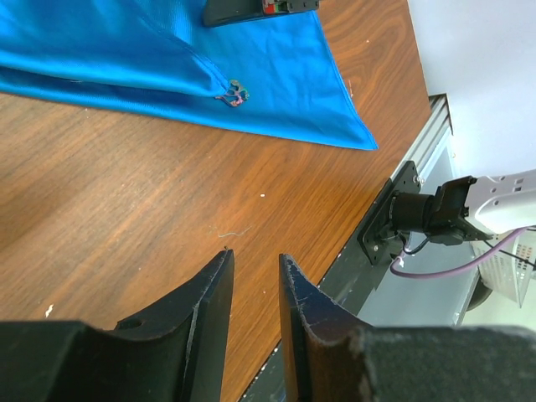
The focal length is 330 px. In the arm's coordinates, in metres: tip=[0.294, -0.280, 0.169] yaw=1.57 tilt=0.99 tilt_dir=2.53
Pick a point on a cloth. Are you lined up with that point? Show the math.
Cloth: pixel (136, 56)
Spot straight below the gripper: (134, 221)
Error right in the picture ≈ -0.003 m
Error up in the picture ≈ 0.123 m
Picture right, in the arm's axes = (cos(yaw), sin(yaw)) = (cos(1.57), sin(1.57)) = (0.001, 1.000)
Picture up, in the arm's axes = (-sin(yaw), cos(yaw)) = (-1.000, 0.001)
Move = error right × picture right + error up × picture up = -0.003 × (0.001, 1.000) + 0.123 × (-1.000, 0.001) = (-0.123, -0.003) m
Target = tip + move = (0.294, -0.280) + (-0.123, -0.003) = (0.171, -0.283) m
Distance to move = √((-0.123)² + (-0.003)²) = 0.123 m
Lined up (within 0.02 m)? 0.123 ≥ 0.02, so no
